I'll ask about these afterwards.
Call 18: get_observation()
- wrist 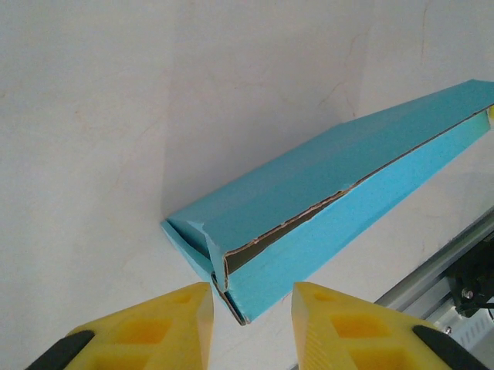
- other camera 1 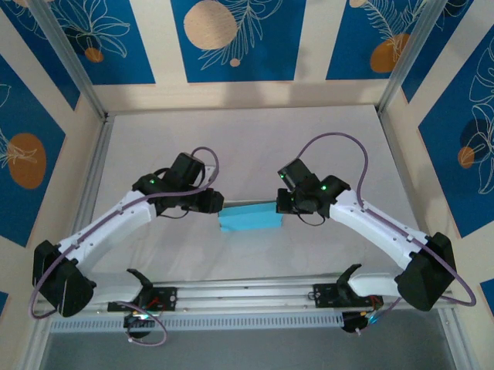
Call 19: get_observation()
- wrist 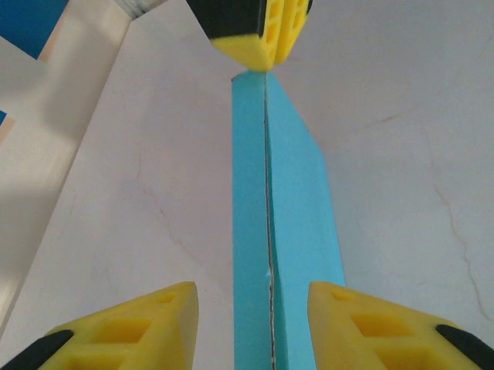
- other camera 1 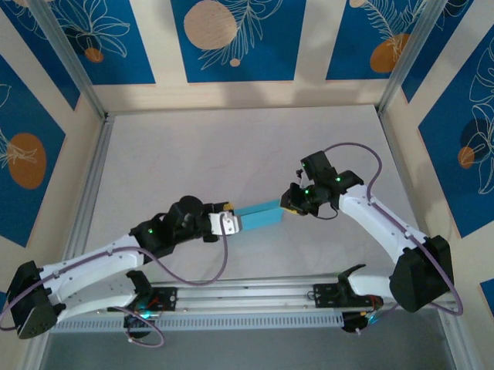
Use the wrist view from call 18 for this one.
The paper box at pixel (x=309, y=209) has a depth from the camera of 13.5 centimetres.
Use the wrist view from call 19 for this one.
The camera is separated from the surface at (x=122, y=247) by 41.4 centimetres.
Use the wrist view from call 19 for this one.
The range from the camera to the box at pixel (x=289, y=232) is 16.7 centimetres.
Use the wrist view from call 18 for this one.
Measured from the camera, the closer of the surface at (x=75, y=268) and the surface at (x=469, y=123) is the surface at (x=469, y=123).
